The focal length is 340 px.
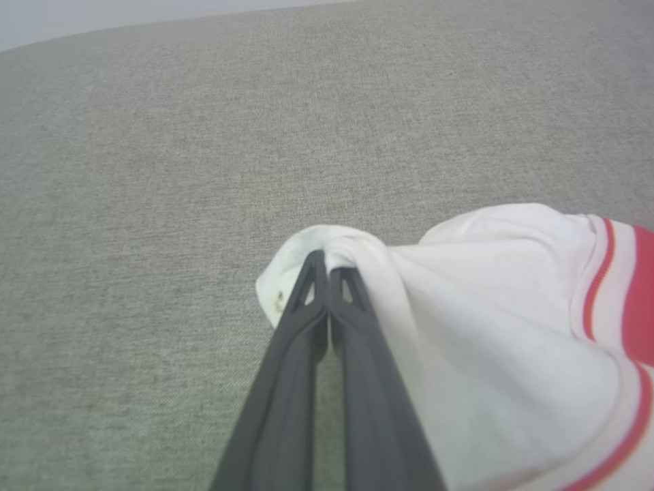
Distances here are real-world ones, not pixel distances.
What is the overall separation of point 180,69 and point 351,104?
5.63 inches

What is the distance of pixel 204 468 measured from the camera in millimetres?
116

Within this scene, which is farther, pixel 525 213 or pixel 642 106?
pixel 642 106

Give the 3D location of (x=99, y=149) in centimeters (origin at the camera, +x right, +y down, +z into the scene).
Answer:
(-13.7, -5.8, 20.3)

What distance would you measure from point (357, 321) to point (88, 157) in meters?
0.206

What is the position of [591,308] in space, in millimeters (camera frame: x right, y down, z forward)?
(101, 24, 119)

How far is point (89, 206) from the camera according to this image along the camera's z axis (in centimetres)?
17.7

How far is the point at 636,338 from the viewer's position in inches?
4.46

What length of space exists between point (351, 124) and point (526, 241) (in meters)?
0.114

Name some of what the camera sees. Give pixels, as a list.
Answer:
- white sleeve [490,328]

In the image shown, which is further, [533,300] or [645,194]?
[645,194]

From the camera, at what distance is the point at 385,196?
6.33 inches

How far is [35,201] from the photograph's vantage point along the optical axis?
0.185 m

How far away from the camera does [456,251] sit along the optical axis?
0.439 feet

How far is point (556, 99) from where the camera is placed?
0.619 ft

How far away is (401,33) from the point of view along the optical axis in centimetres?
25.2

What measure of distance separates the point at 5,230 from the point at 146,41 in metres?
0.211

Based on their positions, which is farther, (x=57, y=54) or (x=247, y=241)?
(x=57, y=54)
